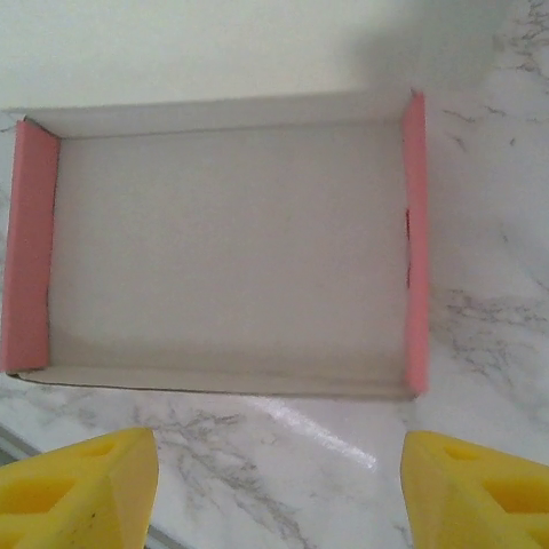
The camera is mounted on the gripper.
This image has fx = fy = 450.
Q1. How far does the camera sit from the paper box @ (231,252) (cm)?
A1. Approx. 25.3 centimeters.

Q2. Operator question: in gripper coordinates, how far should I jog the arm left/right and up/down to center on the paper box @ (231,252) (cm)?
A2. Left by 2.8 centimeters and down by 2.0 centimeters.

